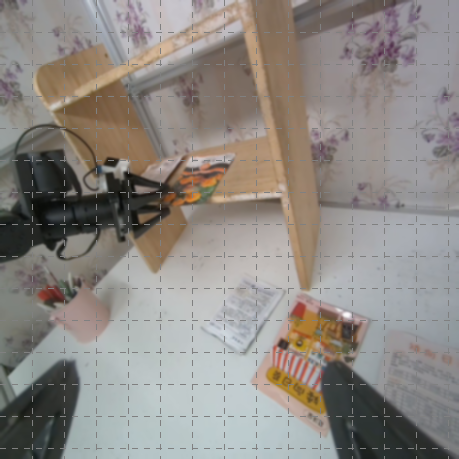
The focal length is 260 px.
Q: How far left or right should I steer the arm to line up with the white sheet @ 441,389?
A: 30.0 centimetres right or so.
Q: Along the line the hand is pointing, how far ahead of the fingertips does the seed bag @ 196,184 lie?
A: The seed bag @ 196,184 is 40.4 centimetres ahead.
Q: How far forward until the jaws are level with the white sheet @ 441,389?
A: 13.9 centimetres or so.
